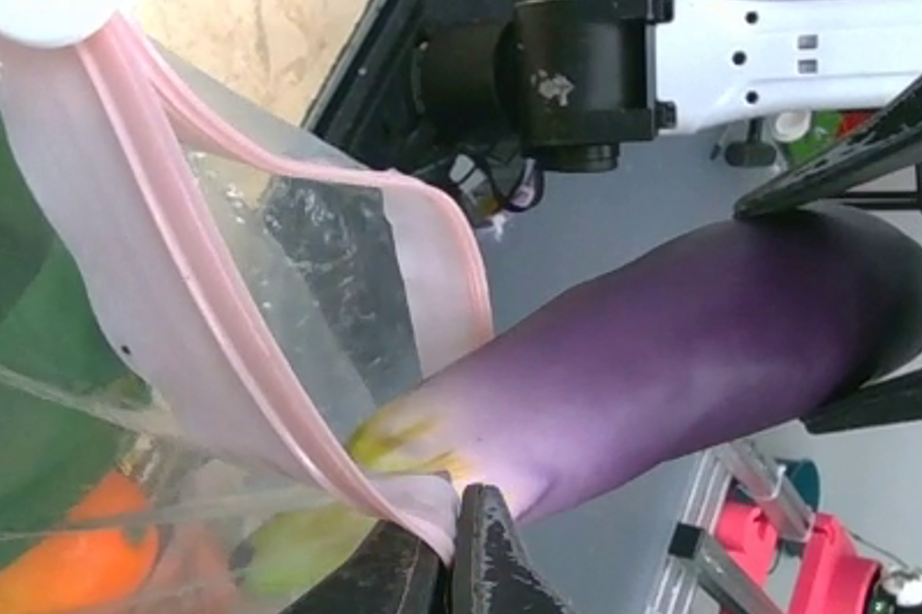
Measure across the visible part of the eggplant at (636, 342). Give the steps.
Physical size ≈ 4.0 cm
Opposite edges: (609, 273), (682, 455)
Apparent size = √((682 − 609)² + (455 − 273)²) = 196 px
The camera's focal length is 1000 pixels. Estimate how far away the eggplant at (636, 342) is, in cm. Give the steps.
Distance from the camera = focal length × physical size / apparent size = 1000 × 4.0 / 196 = 20.4 cm
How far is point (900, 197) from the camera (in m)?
2.177
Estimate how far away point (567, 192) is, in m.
0.675
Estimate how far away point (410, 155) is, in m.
0.541
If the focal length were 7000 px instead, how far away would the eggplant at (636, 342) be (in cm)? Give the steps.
Distance from the camera = focal length × physical size / apparent size = 7000 × 4.0 / 196 = 142.9 cm
